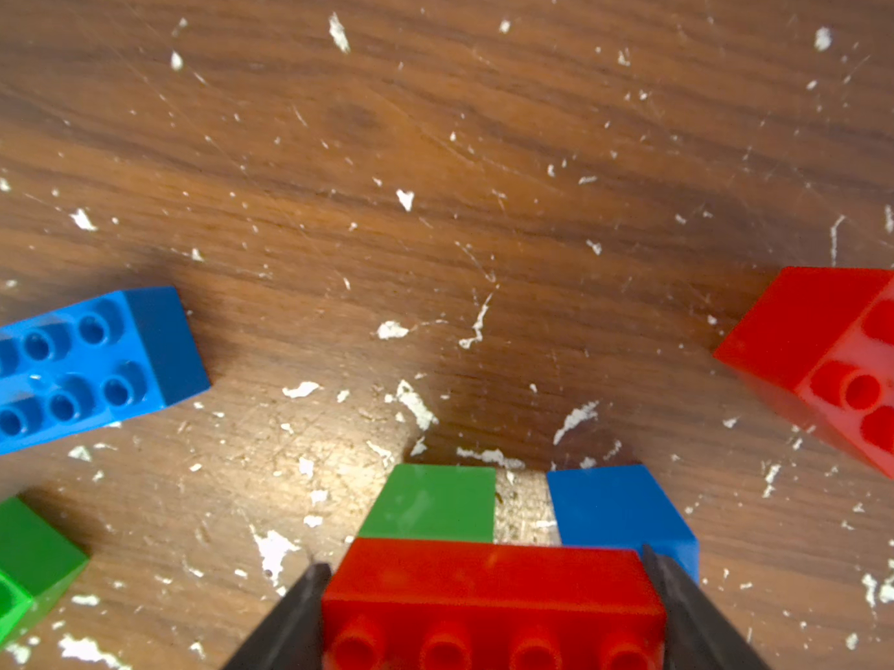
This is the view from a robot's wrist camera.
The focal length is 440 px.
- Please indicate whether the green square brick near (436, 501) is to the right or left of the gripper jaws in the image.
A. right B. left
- B.
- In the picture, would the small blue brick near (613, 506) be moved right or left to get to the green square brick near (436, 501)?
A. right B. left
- B.
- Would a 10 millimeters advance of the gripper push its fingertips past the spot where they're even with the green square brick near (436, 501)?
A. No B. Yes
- A.
